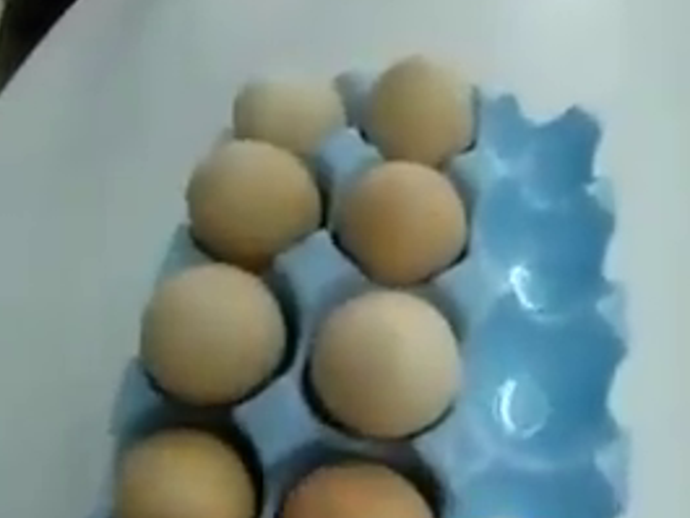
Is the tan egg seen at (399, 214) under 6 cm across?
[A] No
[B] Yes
B

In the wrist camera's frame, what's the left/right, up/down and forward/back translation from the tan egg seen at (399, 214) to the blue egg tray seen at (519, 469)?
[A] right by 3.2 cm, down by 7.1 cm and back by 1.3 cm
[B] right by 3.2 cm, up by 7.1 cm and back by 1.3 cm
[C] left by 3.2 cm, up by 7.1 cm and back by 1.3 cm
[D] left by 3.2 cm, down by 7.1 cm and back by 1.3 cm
A

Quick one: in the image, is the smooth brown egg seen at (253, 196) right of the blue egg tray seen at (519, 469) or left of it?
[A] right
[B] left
B

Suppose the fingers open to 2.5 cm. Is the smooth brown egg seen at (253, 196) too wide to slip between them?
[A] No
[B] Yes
B

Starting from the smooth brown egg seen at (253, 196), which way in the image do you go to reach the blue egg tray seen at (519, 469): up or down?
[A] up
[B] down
B

